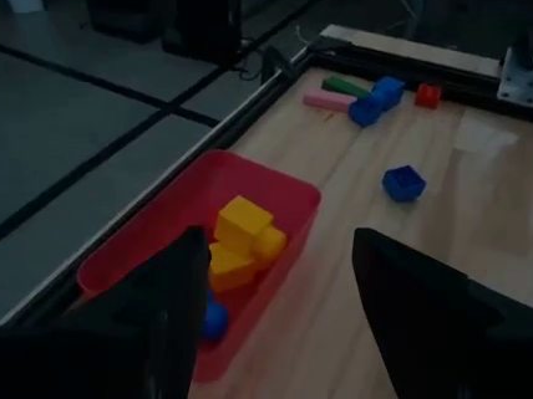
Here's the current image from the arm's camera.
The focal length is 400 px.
<question>Scanning the photo from its right edge to its left, does the centre come after or before the blue block seen at <404, 183>?</question>
<answer>after</answer>
<question>Sweeping the gripper from the image's left edge toward its right edge, which object does it meet first, the yellow block seen at <243, 219> or the blue block seen at <404, 183>?</question>
<answer>the yellow block</answer>
<question>If something is placed just left of the yellow block seen at <243, 219> in the picture, is it on the side of the yellow block seen at <243, 219> that faces the long red block seen at <326, 100>?</question>
<answer>no</answer>
<question>If y coordinates were measured upward from the bottom edge of the photo, which of the yellow block seen at <243, 219> or the long red block seen at <326, 100> would have the larger y?</question>
<answer>the long red block</answer>
<question>In a camera coordinate system whose z axis points into the scene, would the yellow block seen at <243, 219> sit at a lower z than the long red block seen at <326, 100>?</question>
<answer>yes</answer>
